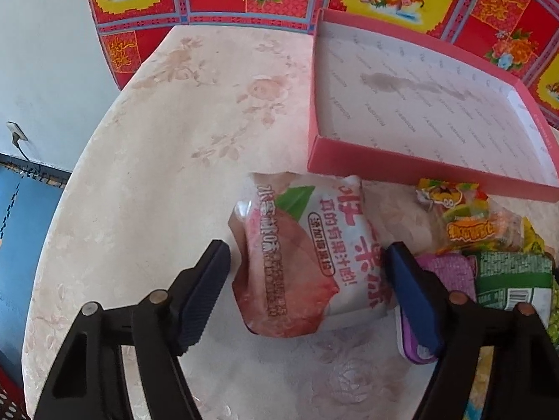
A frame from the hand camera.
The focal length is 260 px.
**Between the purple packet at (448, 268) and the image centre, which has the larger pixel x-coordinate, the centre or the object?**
the object

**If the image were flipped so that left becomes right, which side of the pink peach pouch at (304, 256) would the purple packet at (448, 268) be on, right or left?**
left

